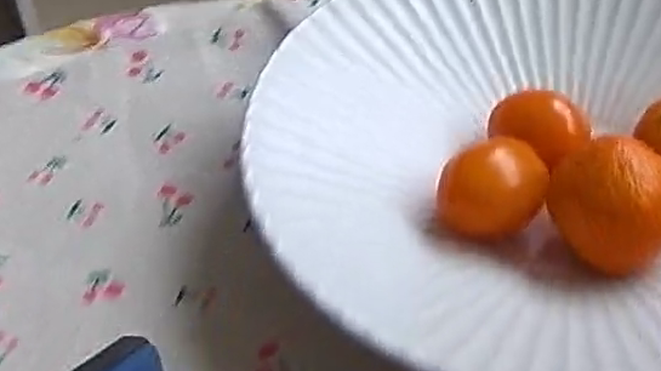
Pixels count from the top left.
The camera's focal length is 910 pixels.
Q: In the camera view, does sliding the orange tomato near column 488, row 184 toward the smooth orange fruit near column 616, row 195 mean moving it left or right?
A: right
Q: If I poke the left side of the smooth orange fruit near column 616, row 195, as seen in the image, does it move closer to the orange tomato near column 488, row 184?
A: no
